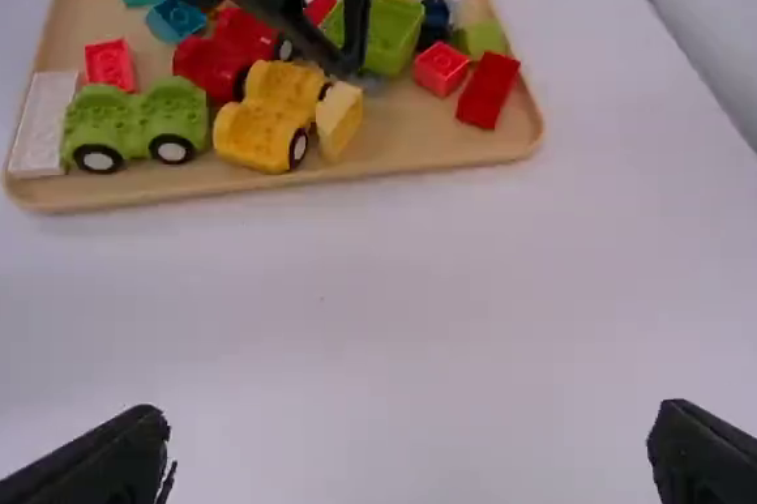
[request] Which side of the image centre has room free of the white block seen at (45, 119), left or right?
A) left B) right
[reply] B)
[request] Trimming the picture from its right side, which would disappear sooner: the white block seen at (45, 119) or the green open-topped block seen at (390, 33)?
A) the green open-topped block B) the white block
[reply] A)
